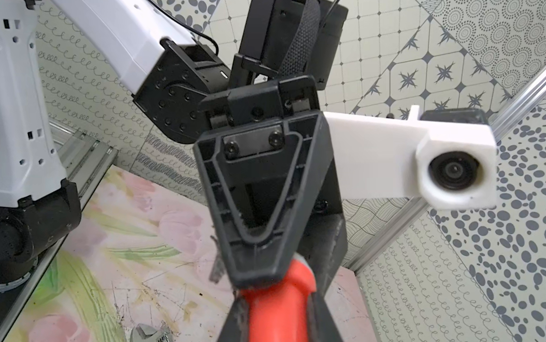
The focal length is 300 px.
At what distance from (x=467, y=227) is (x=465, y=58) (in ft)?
1.176

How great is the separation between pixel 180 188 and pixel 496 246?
2.339 ft

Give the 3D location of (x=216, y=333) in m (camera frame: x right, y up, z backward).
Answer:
(-0.095, -0.251, -0.539)

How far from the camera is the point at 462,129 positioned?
0.473ft

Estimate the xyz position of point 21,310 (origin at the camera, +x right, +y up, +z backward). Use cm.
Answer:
(-31.8, -16.3, -40.3)

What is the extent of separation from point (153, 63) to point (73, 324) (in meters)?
0.376

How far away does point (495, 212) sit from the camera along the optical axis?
678 millimetres

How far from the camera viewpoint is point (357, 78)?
632mm

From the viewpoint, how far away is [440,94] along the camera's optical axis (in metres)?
0.673

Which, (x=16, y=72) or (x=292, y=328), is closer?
(x=292, y=328)

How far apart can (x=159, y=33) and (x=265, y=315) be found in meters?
0.210

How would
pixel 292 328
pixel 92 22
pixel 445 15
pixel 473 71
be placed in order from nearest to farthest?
pixel 292 328
pixel 92 22
pixel 445 15
pixel 473 71

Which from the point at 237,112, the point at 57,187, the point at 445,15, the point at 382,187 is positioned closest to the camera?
the point at 237,112

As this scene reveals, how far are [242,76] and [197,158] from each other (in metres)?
0.113

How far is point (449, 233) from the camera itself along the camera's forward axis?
75.2 cm

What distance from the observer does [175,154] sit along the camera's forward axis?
0.705 meters

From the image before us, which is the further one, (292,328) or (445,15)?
(445,15)

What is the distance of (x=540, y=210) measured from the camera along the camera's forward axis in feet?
1.992

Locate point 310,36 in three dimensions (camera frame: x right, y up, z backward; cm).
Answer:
(2.6, 8.7, -20.3)

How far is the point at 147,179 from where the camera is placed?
0.740 m

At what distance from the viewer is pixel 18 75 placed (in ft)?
0.956

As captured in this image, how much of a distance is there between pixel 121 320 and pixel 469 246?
70.5cm

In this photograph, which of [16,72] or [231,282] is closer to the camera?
[231,282]
